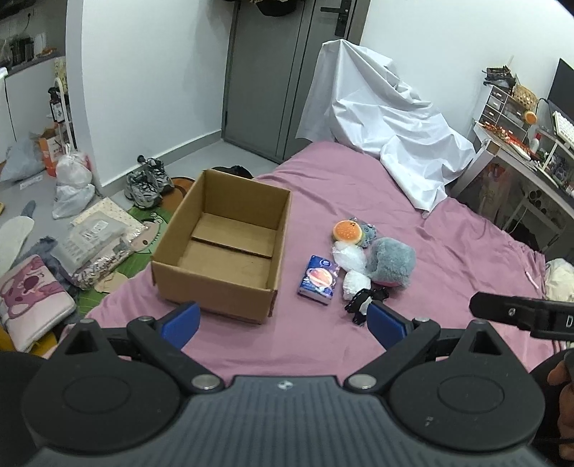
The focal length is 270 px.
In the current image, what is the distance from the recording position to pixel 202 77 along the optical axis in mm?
1213

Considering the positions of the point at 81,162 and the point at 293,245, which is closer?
the point at 293,245

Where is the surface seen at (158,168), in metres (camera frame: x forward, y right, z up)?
(1.124, -0.591, 0.336)

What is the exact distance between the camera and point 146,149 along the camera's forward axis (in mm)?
1180

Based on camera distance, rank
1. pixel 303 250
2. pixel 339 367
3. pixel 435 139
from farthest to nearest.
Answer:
pixel 435 139 > pixel 303 250 > pixel 339 367

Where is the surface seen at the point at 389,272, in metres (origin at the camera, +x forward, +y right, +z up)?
(0.361, 0.151, -0.046)

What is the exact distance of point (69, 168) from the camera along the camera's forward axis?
0.847 metres

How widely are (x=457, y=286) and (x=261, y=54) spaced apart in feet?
4.565

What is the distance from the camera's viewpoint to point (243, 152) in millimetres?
1554

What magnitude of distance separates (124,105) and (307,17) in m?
0.940

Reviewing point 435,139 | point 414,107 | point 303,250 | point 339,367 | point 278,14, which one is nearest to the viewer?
point 339,367

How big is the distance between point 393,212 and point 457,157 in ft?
1.279

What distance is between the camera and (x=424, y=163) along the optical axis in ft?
2.478

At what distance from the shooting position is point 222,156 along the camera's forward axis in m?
1.489

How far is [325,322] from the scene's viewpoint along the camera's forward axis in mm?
357

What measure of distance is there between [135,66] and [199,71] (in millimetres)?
405

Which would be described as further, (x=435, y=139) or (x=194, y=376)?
(x=435, y=139)

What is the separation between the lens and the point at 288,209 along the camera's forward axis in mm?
380

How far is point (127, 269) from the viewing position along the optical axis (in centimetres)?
82.9

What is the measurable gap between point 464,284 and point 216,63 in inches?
60.29

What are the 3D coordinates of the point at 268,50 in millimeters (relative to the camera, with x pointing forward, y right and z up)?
(1144, -82, 991)

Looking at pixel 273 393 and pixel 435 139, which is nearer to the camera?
pixel 273 393

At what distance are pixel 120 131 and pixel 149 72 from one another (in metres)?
0.305
